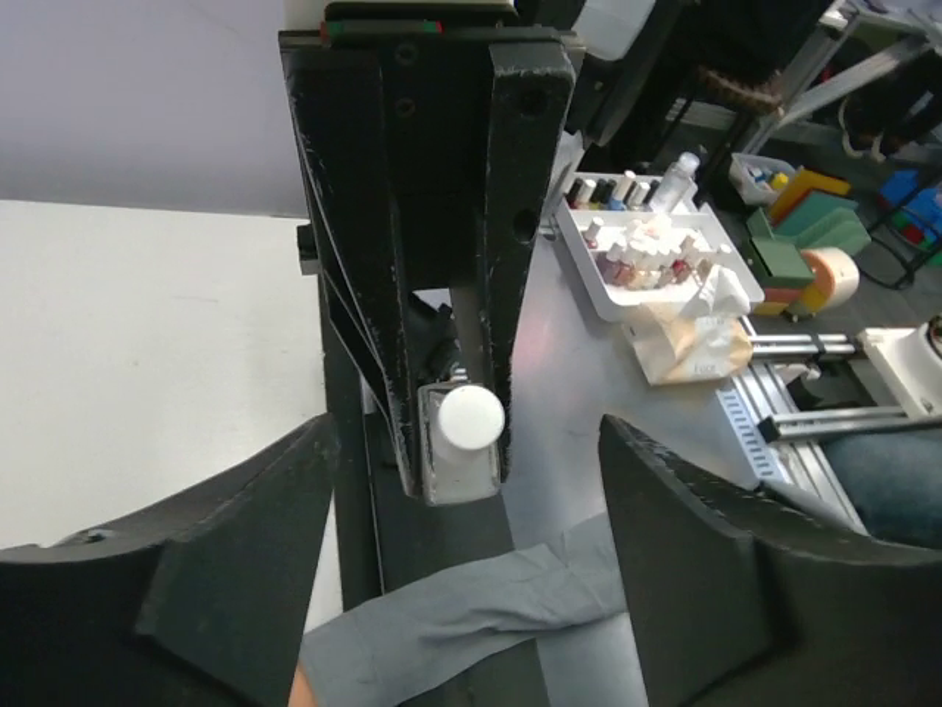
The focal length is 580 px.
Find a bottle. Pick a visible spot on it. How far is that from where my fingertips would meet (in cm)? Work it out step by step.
Where the fingertips would meet: pixel (468, 429), depth ≈ 14.9 cm
Bottle: pixel (679, 177), depth ≈ 86.3 cm
Ahead = object depth − fingertip depth = 86.3 − 14.9 = 71.4 cm
Right of the fingertips ≈ 30.9 cm
Down from the fingertips ≈ -29.5 cm
Straight-line distance = √(ahead² + right² + down²) = √(71.4² + 30.9² + (-29.5)²) = 83.2 cm
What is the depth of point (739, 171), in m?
2.45
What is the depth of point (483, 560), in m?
0.53
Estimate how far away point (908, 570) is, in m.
0.04
